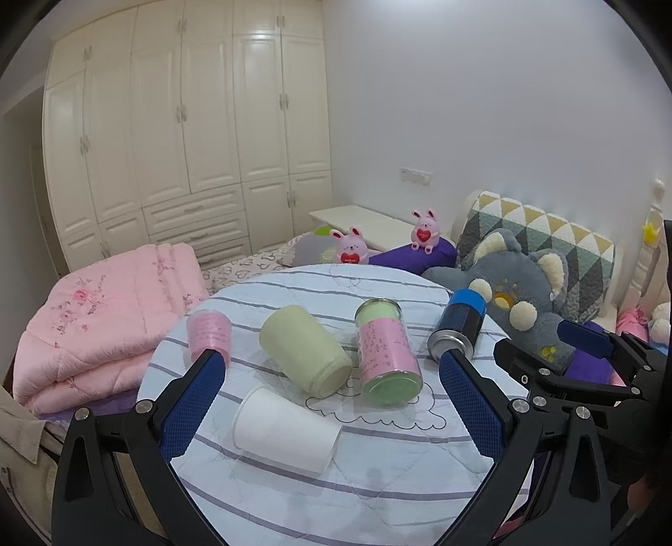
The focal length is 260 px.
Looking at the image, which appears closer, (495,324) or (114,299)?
(495,324)

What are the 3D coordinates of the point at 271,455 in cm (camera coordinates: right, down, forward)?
(-5.1, 15.7, 18.4)

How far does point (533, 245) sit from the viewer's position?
2.329 feet

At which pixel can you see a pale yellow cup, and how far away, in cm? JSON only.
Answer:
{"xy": [304, 350], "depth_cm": 27.4}

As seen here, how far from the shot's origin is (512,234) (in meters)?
0.752

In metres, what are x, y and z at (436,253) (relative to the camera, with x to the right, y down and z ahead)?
(0.409, -0.089, 0.935)

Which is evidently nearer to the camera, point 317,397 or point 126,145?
point 317,397

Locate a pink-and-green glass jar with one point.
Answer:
(388, 357)

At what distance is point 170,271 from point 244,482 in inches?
43.24

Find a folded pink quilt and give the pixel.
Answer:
[96, 327]

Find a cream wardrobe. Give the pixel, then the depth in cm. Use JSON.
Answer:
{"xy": [189, 126], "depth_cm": 141.0}

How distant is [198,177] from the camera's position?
161.9cm

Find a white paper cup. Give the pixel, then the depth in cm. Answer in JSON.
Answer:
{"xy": [285, 430], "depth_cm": 19.1}

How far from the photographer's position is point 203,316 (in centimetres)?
32.5

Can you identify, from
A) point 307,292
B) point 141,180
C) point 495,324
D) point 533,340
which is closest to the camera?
point 495,324

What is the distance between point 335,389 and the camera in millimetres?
283

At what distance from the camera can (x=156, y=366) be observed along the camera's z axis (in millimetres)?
312

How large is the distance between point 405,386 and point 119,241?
6.792ft

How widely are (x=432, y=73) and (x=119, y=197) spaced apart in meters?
2.140

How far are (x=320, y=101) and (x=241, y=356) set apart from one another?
84.87 inches

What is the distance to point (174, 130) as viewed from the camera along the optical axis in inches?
53.80

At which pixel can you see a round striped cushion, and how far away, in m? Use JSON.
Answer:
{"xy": [378, 483], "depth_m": 0.181}

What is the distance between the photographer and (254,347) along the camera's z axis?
14.00 inches
